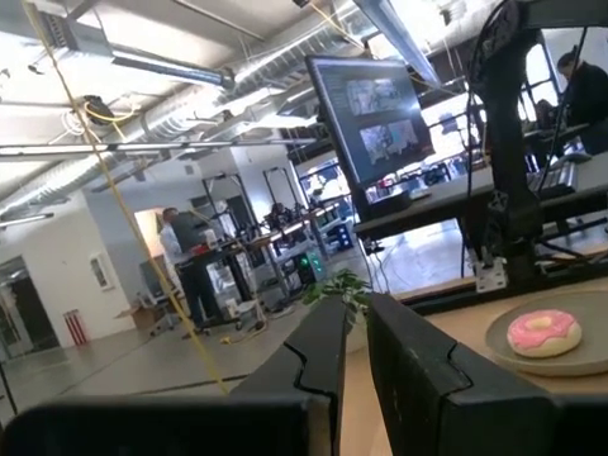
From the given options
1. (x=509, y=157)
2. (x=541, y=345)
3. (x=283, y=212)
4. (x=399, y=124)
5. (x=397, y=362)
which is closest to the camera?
(x=397, y=362)

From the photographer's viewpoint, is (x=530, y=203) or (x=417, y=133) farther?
(x=417, y=133)

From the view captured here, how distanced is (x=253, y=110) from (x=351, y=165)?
14.951 ft

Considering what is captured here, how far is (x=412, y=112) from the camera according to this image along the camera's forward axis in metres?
1.687

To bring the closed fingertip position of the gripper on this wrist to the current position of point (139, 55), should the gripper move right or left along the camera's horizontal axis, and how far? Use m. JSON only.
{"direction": "left", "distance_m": 1.409}

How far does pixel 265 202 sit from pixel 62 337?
10.995 feet

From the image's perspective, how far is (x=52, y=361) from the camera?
17.566 ft

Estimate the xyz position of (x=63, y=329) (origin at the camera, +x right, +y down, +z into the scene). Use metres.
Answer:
(-3.288, 1.398, 5.643)

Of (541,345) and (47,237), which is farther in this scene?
(47,237)

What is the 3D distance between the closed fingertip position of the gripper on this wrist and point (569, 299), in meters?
0.579

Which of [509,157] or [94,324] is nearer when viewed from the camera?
[509,157]

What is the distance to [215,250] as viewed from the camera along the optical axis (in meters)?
4.816

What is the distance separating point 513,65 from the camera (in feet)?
1.900

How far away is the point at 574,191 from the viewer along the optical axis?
38.32 inches

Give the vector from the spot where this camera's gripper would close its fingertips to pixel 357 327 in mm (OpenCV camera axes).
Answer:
(79, 148, 580)

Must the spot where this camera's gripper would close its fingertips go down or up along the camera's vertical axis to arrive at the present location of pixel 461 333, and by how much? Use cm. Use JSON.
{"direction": "down", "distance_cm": 14.2}

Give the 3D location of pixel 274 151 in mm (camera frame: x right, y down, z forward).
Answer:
(-399, -1038, 5584)

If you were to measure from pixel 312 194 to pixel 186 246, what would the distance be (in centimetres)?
170.0

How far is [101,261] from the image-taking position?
5631 millimetres

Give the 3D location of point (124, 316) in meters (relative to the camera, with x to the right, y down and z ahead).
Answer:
(-2.446, 1.203, 5.628)

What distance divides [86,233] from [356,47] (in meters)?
4.266

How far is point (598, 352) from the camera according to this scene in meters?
0.435

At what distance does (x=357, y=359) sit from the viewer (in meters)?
0.664

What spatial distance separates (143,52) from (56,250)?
11.129 feet

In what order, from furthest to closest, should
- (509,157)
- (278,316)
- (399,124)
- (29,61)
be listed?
1. (278,316)
2. (29,61)
3. (399,124)
4. (509,157)

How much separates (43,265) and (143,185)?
5.856ft

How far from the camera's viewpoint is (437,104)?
4917mm
